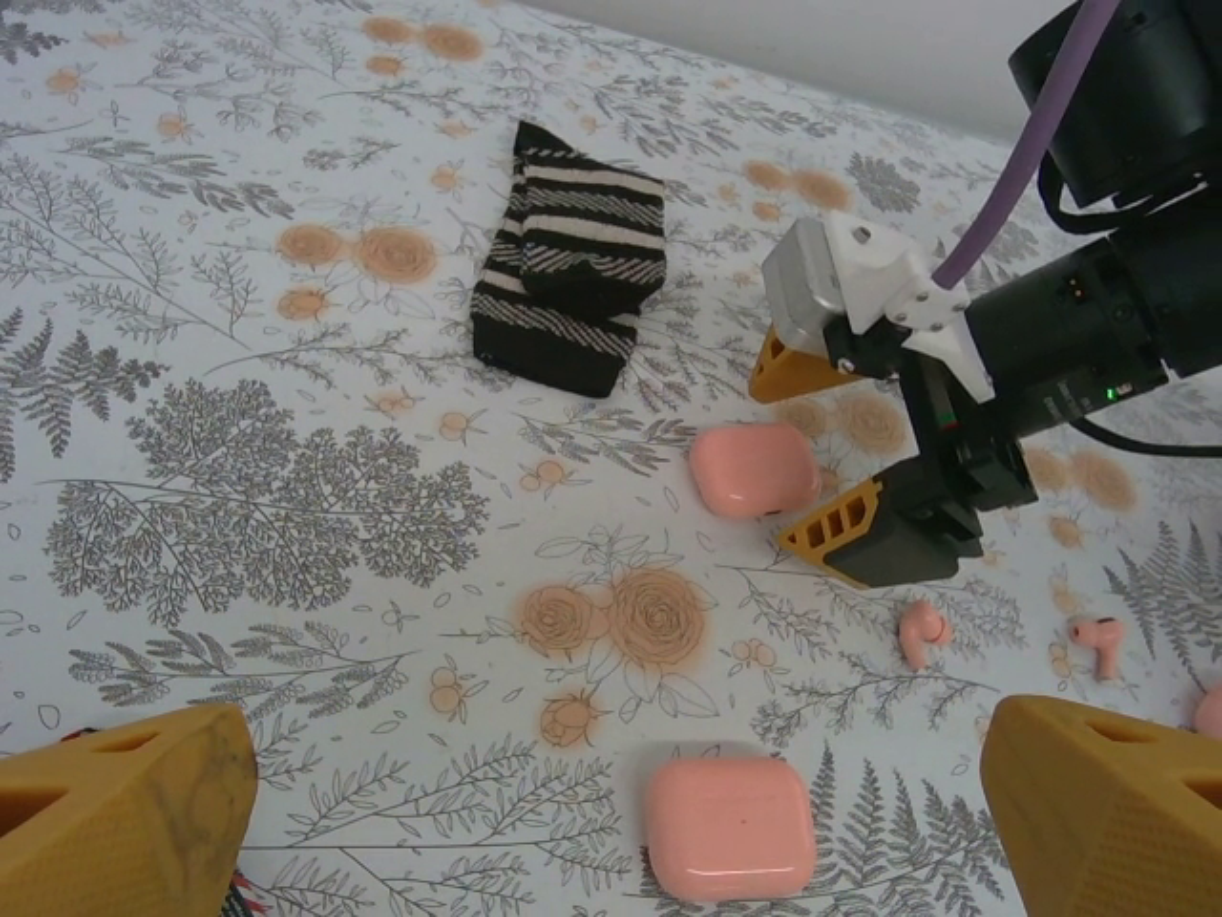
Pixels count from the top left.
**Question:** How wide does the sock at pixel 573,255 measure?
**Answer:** I'd put it at 9.2 centimeters.

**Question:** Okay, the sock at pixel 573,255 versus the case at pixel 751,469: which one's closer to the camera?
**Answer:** the case

